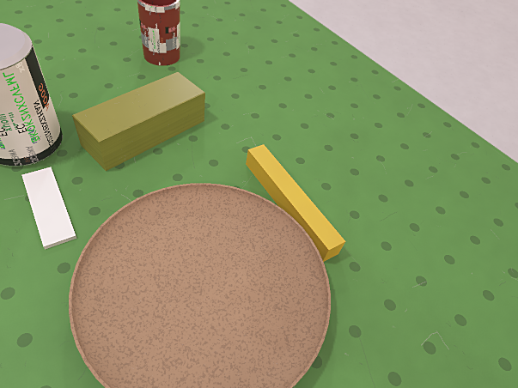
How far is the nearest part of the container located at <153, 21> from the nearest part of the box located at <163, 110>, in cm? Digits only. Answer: 7.5
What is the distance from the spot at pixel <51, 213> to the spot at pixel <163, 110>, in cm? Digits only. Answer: 14.5
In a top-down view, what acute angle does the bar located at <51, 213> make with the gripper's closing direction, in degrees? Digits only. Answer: 61
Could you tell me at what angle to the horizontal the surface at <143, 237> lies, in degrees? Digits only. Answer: 0
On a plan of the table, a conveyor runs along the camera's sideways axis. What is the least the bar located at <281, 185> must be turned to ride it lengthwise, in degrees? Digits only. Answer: 58
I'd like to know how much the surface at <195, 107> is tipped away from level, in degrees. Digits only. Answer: 90
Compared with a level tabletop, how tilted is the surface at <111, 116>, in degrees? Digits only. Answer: 0
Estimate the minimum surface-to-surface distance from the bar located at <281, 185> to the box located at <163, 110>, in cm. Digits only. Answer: 8.0
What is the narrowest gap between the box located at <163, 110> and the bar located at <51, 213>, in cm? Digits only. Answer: 3.9
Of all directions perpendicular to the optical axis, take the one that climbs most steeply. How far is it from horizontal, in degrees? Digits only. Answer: 41
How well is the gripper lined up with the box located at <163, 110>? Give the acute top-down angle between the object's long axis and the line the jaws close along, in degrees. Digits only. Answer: 44
